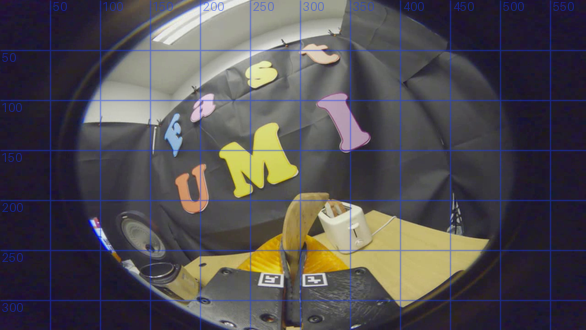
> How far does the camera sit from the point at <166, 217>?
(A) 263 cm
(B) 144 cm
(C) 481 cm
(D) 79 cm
(D) 79 cm
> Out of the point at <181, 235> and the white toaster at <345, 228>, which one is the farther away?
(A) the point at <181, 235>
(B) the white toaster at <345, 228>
(A) the point at <181, 235>
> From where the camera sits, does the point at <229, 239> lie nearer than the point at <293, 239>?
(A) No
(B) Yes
(A) No
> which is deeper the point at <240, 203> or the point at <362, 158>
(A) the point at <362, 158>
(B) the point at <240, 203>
(B) the point at <240, 203>
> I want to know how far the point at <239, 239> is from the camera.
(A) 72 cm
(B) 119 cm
(A) 72 cm
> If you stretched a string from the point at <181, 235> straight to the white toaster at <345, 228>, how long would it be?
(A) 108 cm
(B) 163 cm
(A) 108 cm
